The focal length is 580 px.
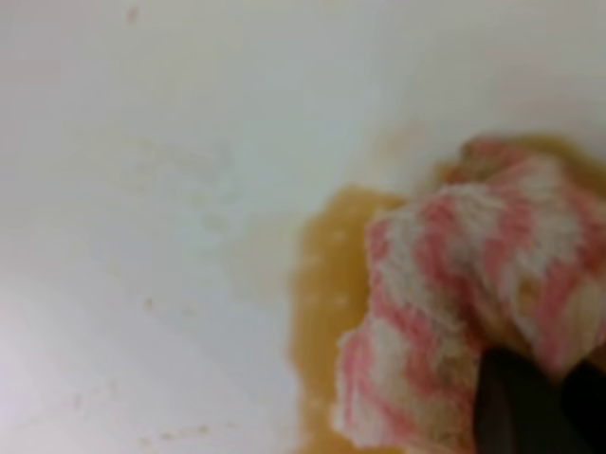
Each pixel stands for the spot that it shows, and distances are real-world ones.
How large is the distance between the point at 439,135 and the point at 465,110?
0.034 ft

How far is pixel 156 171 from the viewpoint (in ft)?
0.605

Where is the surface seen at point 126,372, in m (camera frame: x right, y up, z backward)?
(-0.057, -0.047, -0.185)

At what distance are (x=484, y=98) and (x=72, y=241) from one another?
0.136m

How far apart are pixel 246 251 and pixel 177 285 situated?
25 millimetres

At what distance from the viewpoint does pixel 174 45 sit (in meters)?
0.184

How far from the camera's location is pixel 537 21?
0.175 metres

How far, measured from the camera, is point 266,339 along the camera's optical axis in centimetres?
18.1

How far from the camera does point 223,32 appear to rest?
0.602ft

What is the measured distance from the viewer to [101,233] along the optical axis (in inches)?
7.36

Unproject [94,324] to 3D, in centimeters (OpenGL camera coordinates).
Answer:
(-6.8, -3.2, -18.7)

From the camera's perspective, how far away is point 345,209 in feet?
0.583

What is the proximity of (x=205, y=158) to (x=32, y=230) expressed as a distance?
63 mm

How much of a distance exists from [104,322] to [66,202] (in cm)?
4.1

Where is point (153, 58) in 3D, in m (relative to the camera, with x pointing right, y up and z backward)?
(-0.048, 0.053, -0.185)

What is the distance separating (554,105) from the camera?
17.2 centimetres

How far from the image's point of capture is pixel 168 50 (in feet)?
0.605

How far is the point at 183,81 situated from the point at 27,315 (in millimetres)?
92
